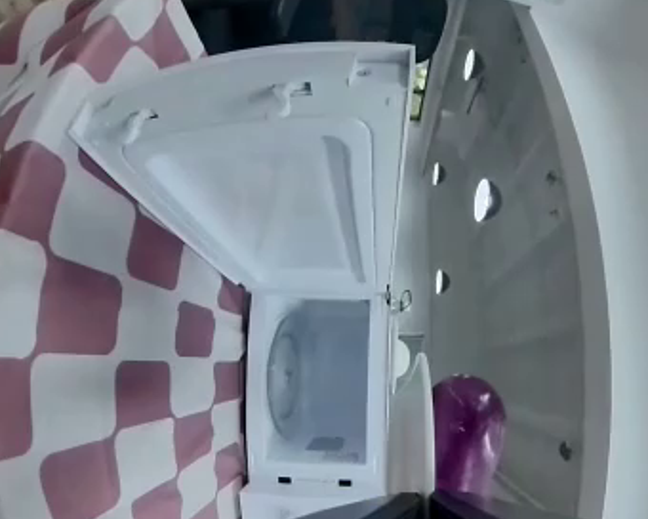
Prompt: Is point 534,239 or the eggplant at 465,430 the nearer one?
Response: That would be the eggplant at 465,430.

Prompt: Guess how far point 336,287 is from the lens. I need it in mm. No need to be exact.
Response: The depth is 451 mm.

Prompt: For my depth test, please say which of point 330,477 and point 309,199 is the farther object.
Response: Point 330,477.

